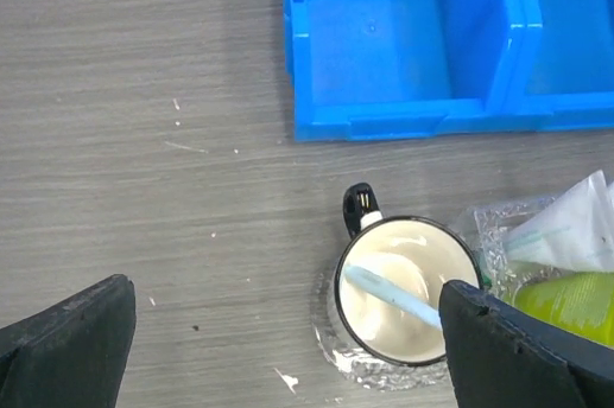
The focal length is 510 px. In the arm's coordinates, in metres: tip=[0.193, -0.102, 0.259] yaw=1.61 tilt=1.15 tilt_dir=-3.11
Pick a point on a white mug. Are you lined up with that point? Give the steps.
White mug: pixel (404, 247)
Going straight down, the gripper lands at: (281, 343)
Offset right in the image ≈ 0.074 m
Offset up in the image ≈ 0.052 m
Image right, in the arm's axes = (cos(yaw), sin(yaw)) = (cos(1.61), sin(1.61)) = (-0.039, 0.999)
Image up, in the arm's axes = (-sin(yaw), cos(yaw)) = (-0.999, -0.039)
Move = offset right · image right + offset up · image up = 0.074 · (-0.039, 0.999) + 0.052 · (-0.999, -0.039) = (-0.055, 0.072) m
New position = tip + move = (0.193, -0.102) + (-0.055, 0.072) = (0.138, -0.030) m
Length of the move = √((-0.055)² + 0.072²) = 0.091 m
Lined up (within 0.02 m)? 0.091 ≥ 0.02, so no
